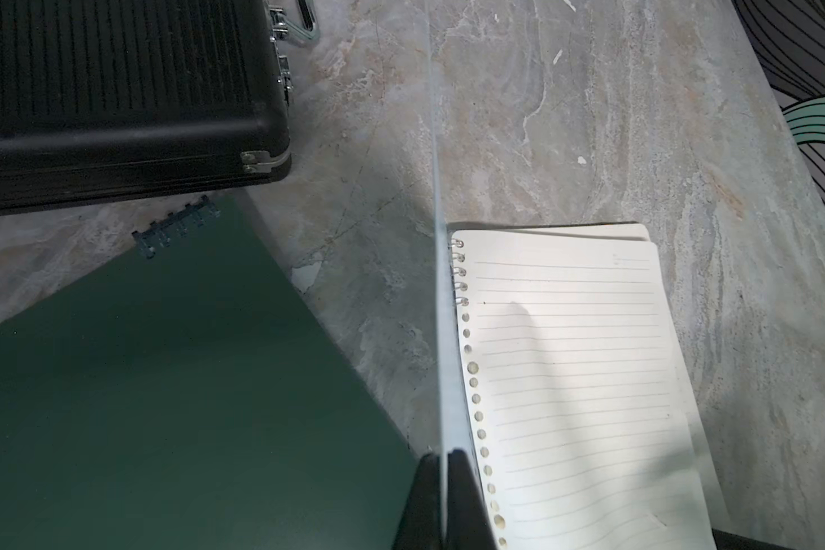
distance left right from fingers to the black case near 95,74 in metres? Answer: Looks like 0.164 m to the left.
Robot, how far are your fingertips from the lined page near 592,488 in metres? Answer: I'd put it at 0.209 m.
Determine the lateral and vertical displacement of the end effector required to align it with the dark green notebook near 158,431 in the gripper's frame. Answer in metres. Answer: It's 0.145 m to the left and 0.077 m down.
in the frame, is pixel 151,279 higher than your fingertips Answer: Yes.
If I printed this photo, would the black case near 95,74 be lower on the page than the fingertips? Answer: No.
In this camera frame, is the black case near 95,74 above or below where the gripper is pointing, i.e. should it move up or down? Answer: Nudge it up.
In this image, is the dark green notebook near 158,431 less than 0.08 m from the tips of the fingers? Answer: No
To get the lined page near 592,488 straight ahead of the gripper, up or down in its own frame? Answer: In the gripper's own frame, the vertical direction toward the lined page near 592,488 is down.
